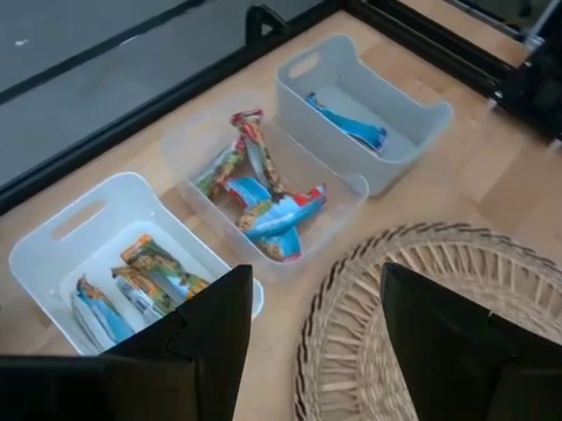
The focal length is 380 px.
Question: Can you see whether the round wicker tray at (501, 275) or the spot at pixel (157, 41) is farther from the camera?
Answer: I'd go with the spot at pixel (157, 41).

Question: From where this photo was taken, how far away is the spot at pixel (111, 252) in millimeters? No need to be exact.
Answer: Close to 401 mm.

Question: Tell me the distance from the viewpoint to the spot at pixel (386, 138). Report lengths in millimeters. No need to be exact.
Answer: The spot at pixel (386, 138) sits about 528 mm away.

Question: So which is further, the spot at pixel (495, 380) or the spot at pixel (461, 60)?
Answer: The farther one is the spot at pixel (461, 60).

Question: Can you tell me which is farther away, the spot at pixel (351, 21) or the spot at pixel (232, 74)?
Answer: The spot at pixel (351, 21) is farther.

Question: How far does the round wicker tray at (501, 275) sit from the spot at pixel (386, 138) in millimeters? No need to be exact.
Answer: Around 223 mm.

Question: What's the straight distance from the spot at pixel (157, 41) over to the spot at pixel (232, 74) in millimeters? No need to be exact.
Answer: ~1546 mm

